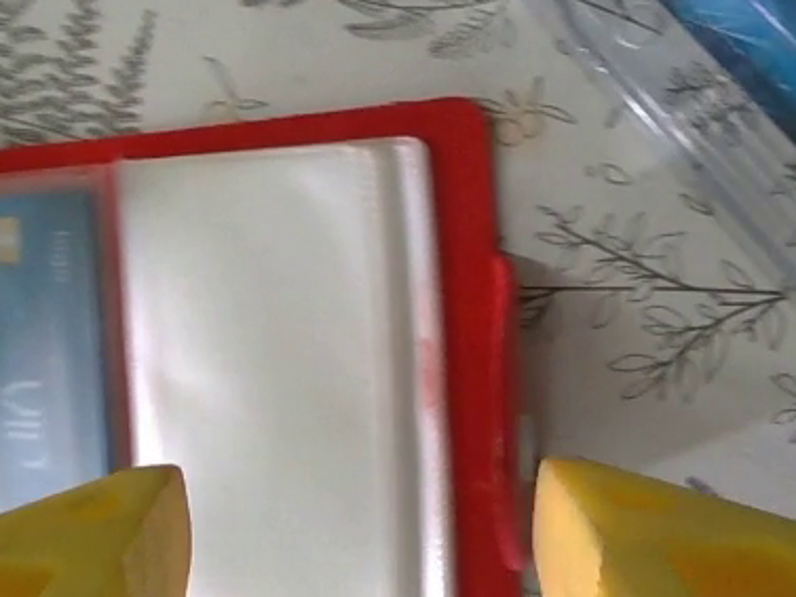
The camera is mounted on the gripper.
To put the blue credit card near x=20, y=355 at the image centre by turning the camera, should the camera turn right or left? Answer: left
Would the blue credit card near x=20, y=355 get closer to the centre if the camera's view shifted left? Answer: yes
